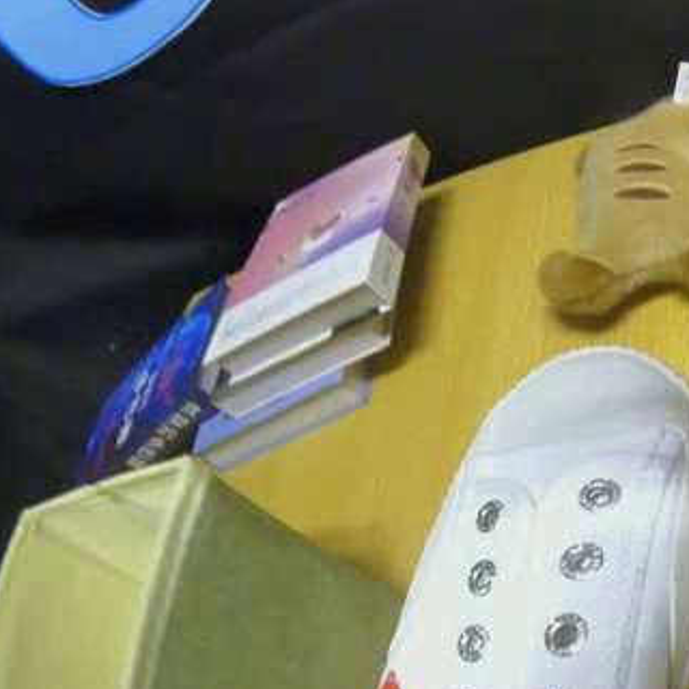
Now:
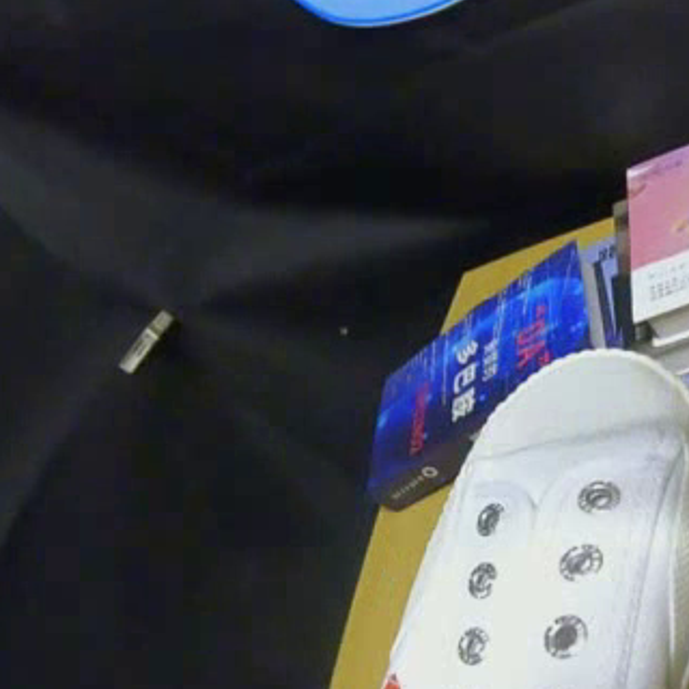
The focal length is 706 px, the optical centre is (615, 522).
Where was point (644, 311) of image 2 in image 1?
[215, 352]
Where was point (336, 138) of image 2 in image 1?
[78, 179]
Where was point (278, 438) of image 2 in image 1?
[55, 449]
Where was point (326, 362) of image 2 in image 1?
[91, 378]
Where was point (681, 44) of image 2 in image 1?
[347, 68]
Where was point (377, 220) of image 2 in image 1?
[120, 248]
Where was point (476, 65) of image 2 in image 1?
[177, 106]
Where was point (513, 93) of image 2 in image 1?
[210, 129]
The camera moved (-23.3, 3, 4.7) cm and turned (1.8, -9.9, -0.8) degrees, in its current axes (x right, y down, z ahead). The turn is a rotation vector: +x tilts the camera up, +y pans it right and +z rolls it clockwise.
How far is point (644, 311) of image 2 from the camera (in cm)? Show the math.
In image 1: (215, 352)
Lens distortion: too large to triangulate
Depth ~ 44.0 cm
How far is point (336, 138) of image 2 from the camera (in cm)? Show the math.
In image 1: (78, 179)
Lens distortion: too large to triangulate
Depth ~ 66.7 cm
